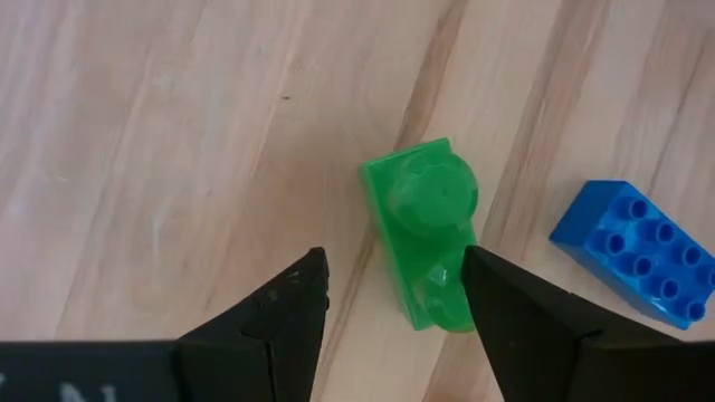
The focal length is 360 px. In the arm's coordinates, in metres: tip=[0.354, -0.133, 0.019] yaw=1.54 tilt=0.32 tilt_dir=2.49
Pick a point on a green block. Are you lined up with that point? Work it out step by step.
Green block: pixel (428, 194)
Going straight down, the gripper lands at: (376, 252)
Gap right in the picture ≈ 0.007 m
Gap up in the picture ≈ 0.022 m
Picture right, in the arm's axes = (cos(yaw), sin(yaw)) = (cos(1.54), sin(1.54)) = (0.031, 1.000)
Picture up, in the arm's axes = (-sin(yaw), cos(yaw)) = (-1.000, 0.031)
Move = gap right × picture right + gap up × picture up = 0.007 × (0.031, 1.000) + 0.022 × (-1.000, 0.031) = (-0.022, 0.008) m
Goal = tip + move = (0.354, -0.133) + (-0.022, 0.008) = (0.332, -0.125) m
Length of the move = √((-0.022)² + 0.008²) = 0.023 m
Lined up (within 0.02 m)? 0.023 ≥ 0.02, so no
